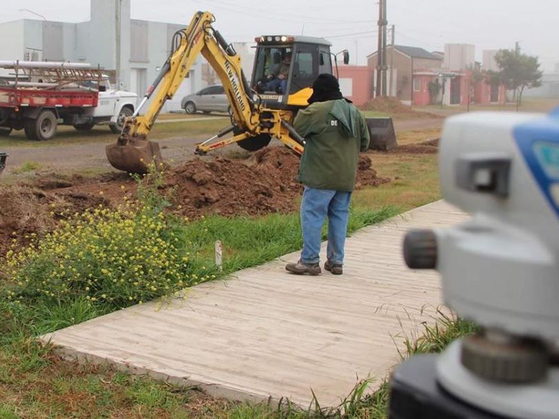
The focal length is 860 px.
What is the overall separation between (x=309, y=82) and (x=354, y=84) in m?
55.6

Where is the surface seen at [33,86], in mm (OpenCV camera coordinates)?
(-6728, -3360, 23730)

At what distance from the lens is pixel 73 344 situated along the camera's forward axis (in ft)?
17.2

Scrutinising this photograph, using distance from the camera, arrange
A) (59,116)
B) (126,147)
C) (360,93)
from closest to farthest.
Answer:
1. (126,147)
2. (59,116)
3. (360,93)

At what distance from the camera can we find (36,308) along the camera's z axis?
19.5 feet

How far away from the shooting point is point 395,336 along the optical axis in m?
5.44

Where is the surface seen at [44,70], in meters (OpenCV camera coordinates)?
(-6.87, -4.05, 25.31)

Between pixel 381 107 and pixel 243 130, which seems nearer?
pixel 243 130

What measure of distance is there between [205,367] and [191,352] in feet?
1.08

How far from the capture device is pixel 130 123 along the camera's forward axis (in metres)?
14.7

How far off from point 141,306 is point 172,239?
0.93m

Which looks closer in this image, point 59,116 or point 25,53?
point 59,116

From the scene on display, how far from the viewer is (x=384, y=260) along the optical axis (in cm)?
814

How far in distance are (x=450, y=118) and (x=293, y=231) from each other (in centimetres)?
780

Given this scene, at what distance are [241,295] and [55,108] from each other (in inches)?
743

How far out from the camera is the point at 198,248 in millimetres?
8182

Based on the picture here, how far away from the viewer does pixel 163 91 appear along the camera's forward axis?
49.9 ft

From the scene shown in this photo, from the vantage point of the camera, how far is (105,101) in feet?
85.4

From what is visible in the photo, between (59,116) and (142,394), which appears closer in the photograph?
(142,394)

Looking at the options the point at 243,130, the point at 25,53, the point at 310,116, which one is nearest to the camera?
the point at 310,116

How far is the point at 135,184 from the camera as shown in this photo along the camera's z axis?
14188mm

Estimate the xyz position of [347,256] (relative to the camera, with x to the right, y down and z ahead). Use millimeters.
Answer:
(656, 454, 8305)

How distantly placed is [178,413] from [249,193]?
7.96 meters
